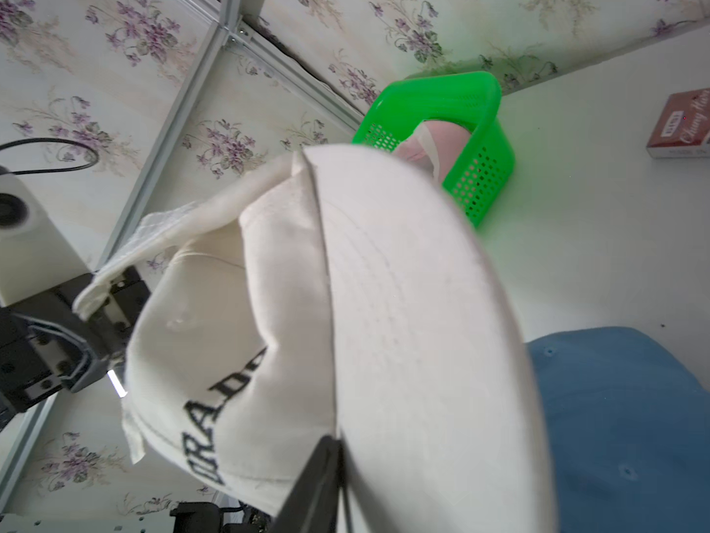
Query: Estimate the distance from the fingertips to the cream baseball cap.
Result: 0.040 meters
